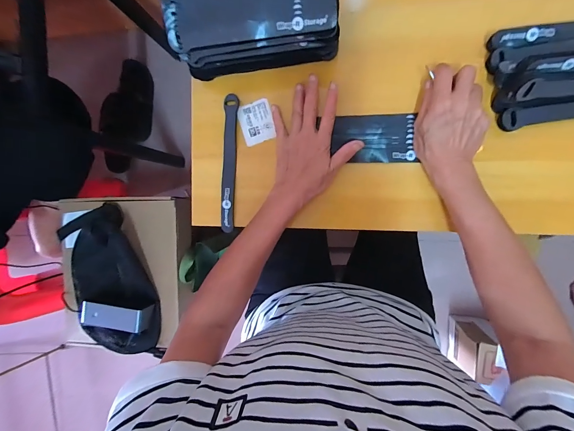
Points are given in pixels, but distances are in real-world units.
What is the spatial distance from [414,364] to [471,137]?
0.879 feet

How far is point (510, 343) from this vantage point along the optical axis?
30.7cm

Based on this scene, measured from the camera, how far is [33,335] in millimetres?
1277

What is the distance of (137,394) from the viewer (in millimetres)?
264

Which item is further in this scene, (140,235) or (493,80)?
(140,235)

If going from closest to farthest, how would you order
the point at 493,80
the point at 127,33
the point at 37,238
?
the point at 493,80 < the point at 37,238 < the point at 127,33

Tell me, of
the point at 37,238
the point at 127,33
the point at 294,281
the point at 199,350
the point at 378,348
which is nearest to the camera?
the point at 378,348

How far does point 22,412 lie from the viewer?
121.7 centimetres

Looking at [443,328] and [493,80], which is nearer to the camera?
[493,80]

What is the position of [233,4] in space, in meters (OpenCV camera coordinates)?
(-0.063, -0.249, 0.350)

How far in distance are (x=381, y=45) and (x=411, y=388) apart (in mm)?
422

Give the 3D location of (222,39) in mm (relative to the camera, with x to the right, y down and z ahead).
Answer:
(-79, -216, 363)

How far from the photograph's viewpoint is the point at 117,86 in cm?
106.3

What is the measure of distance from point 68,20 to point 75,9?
0.049 meters

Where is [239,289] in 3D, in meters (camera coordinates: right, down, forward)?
(-0.060, 0.093, 0.371)

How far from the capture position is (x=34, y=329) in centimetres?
127.8

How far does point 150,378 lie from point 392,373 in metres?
0.222

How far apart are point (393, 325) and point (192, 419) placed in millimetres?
246

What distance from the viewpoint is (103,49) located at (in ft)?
3.181

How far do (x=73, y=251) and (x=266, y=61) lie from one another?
56.5 centimetres

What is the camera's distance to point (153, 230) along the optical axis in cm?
63.2

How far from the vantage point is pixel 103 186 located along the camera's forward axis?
1.097 m
